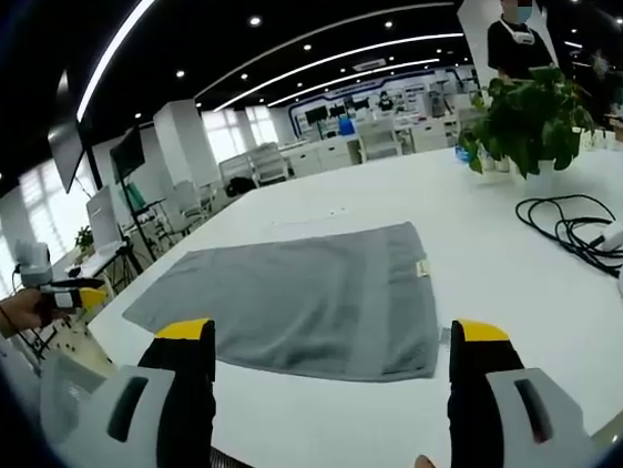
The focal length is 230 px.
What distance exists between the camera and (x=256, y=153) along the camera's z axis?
3059mm

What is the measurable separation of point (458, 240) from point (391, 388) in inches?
11.26

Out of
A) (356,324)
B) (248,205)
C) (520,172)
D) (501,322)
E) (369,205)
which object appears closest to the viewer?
(501,322)

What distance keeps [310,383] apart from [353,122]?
353.1 centimetres

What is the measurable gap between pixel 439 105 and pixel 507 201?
3.19 m

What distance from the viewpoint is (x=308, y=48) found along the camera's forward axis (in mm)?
3711

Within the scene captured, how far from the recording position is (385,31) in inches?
133.09

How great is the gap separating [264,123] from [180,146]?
2958 millimetres

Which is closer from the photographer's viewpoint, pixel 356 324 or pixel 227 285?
pixel 356 324

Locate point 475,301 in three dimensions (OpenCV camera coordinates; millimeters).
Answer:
(205, 90, 238)

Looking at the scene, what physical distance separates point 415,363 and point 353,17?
4440mm

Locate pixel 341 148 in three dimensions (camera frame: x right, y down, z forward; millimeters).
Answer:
(369, -1054, 2740)

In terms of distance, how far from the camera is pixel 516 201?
378 mm

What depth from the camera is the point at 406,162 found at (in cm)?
91.4

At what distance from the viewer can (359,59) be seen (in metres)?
4.85

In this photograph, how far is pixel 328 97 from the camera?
570.9cm

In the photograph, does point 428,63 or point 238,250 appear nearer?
point 238,250

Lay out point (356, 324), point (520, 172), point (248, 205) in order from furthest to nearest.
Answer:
1. point (248, 205)
2. point (520, 172)
3. point (356, 324)

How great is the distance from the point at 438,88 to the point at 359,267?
6.99 metres

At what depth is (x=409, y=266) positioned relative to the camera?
13.70 inches

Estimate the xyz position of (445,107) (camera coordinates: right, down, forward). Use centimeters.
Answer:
(192.3, -182.5, 264.2)

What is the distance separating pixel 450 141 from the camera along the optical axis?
7.326ft
